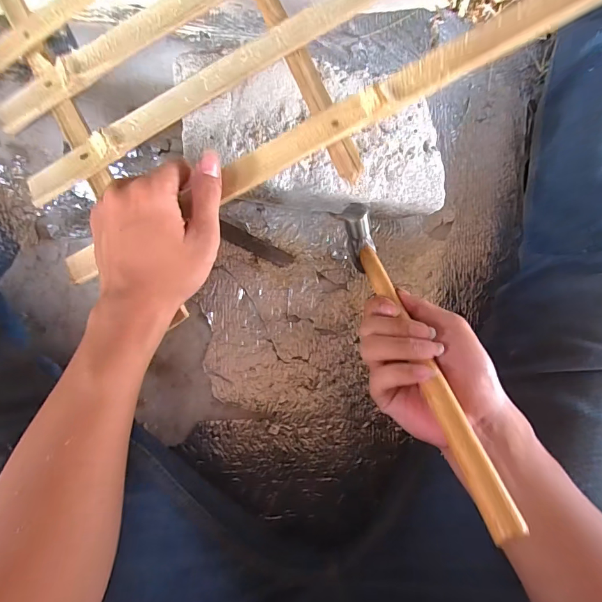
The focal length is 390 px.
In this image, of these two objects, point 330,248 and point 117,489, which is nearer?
point 117,489

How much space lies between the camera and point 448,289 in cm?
43.5

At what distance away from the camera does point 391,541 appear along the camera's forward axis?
341mm

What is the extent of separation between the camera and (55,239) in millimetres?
381

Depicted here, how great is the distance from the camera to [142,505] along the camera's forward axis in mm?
299

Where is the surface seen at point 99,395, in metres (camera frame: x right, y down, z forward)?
(-0.133, 0.063, 0.260)

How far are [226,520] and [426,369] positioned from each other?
0.749ft

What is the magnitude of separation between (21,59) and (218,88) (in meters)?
0.212

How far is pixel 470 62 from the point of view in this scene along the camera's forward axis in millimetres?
263

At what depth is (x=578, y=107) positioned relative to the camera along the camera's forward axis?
15.84 inches

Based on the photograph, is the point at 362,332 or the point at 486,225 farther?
the point at 486,225

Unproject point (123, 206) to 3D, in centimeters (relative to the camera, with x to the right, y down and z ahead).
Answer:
(-11.8, -6.3, 26.2)

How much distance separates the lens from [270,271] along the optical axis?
16.48 inches

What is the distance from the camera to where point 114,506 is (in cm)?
26.8

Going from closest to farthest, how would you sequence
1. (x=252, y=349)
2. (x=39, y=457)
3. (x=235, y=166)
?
(x=39, y=457), (x=235, y=166), (x=252, y=349)

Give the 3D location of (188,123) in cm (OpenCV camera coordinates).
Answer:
(-9.1, -14.4, 31.9)

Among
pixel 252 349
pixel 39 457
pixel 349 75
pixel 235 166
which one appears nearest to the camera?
pixel 39 457

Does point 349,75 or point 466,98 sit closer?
point 349,75

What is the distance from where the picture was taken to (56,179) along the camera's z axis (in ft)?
1.083

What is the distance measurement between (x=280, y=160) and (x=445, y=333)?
17.6cm

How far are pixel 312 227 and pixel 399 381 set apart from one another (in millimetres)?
211

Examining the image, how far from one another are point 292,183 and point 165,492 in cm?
27.4

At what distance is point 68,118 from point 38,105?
27mm
